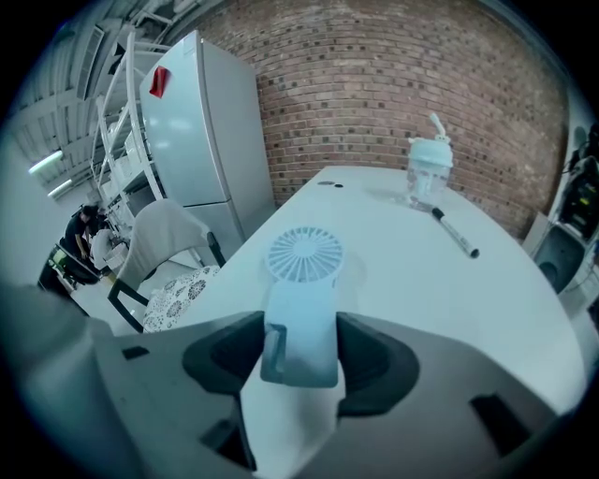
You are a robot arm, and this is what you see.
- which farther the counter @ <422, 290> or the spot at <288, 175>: the spot at <288, 175>
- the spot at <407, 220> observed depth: 23 centimetres
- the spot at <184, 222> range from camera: 54 centimetres
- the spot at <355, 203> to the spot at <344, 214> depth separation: 4 centimetres
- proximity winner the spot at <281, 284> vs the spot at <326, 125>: the spot at <281, 284>
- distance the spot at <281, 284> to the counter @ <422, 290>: 14 centimetres
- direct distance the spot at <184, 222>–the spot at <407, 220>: 79 centimetres
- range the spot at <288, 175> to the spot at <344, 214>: 95 centimetres
